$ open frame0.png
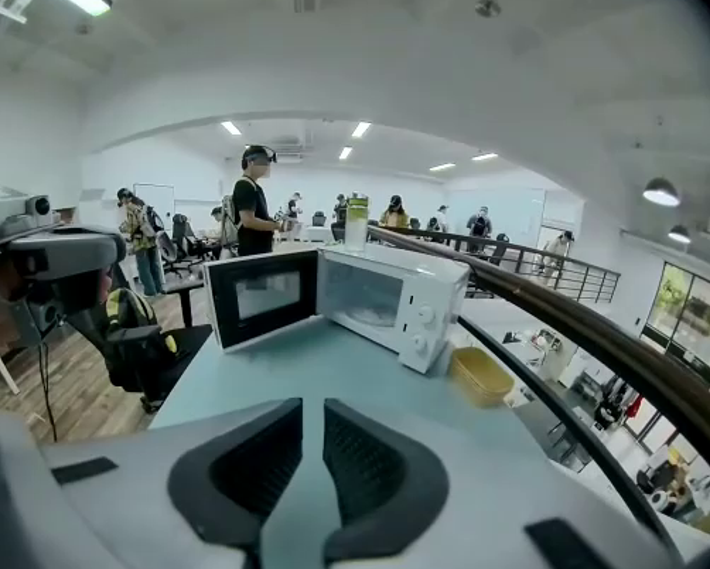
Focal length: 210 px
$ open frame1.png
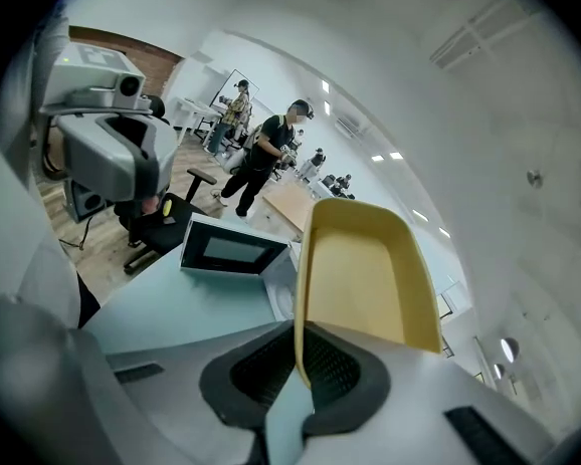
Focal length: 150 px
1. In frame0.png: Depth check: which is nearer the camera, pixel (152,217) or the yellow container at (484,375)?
It looks like the yellow container at (484,375) is nearer.
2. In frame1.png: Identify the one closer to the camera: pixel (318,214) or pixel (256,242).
Pixel (318,214) is closer to the camera.
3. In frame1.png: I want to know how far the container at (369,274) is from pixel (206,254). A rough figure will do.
About 53 centimeters apart.
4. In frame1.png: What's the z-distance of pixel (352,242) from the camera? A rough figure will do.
About 15 centimeters.
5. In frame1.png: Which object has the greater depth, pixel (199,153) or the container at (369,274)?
It would be pixel (199,153).
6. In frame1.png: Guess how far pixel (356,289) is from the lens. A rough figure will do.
Roughly 13 centimeters from the viewpoint.
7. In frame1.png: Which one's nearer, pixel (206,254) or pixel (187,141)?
It's pixel (206,254).
